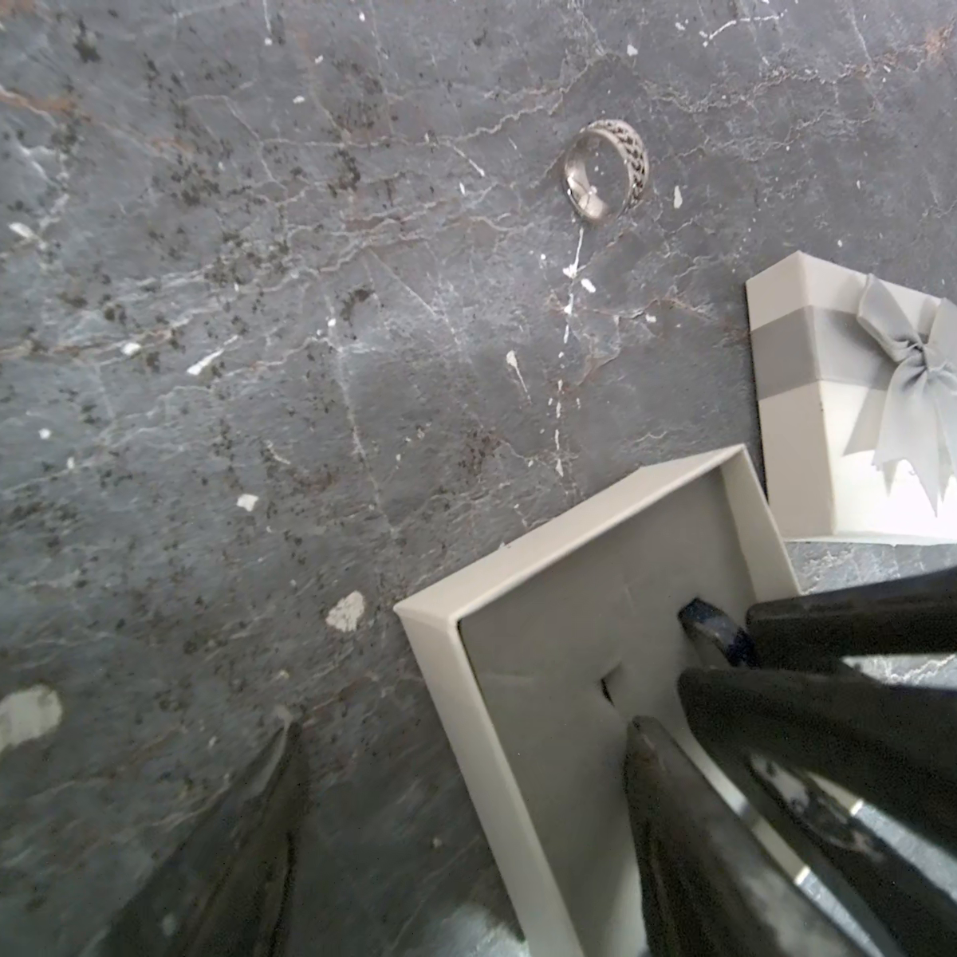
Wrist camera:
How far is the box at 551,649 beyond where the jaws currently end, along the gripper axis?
0.7 cm.

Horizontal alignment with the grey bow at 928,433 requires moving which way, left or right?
Right.

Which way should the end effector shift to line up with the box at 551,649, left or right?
Right.

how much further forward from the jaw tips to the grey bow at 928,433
7.6 cm.

